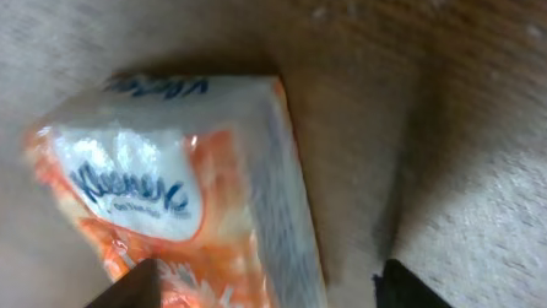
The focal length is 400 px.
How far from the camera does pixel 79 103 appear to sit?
0.085 m

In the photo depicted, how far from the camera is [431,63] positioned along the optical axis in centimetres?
7.0

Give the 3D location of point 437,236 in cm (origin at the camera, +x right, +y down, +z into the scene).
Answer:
(3.8, 1.9, 9.3)

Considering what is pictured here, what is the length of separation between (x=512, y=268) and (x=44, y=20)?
0.402 ft

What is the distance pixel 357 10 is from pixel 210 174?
0.039 m

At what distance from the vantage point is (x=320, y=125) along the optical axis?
0.085m

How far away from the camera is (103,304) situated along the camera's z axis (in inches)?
2.80

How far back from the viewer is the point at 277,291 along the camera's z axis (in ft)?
0.293

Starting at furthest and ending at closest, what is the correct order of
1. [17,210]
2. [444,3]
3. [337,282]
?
[17,210] → [337,282] → [444,3]

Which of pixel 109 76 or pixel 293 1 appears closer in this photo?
pixel 293 1

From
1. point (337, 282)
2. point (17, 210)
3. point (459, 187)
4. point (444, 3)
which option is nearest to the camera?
point (444, 3)

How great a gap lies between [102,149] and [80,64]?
1.30 inches

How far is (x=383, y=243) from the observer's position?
0.100 meters

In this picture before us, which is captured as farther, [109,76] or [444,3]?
[109,76]

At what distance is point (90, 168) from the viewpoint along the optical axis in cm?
8.0

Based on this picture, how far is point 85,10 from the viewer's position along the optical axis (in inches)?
3.38

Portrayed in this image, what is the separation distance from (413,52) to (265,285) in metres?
0.055

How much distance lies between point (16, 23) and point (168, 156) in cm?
6.1

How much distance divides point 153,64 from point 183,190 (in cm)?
3.3

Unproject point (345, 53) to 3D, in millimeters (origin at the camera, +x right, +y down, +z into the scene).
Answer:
(13, -19, 73)

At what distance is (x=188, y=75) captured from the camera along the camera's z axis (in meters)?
0.087

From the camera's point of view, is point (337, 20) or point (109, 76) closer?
point (337, 20)

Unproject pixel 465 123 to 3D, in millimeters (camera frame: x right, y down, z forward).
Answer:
(36, -6, 74)
